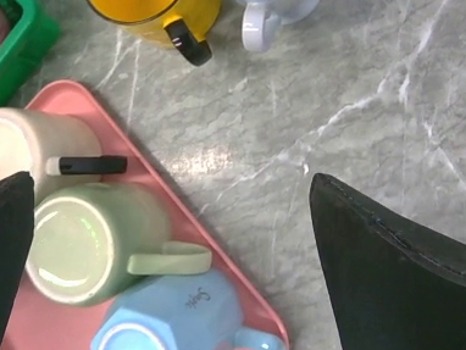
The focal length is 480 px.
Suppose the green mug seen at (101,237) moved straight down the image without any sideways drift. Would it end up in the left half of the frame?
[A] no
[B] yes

[B]

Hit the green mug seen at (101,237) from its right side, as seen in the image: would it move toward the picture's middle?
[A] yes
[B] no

[B]

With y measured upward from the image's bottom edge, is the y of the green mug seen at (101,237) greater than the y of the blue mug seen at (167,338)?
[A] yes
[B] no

[A]

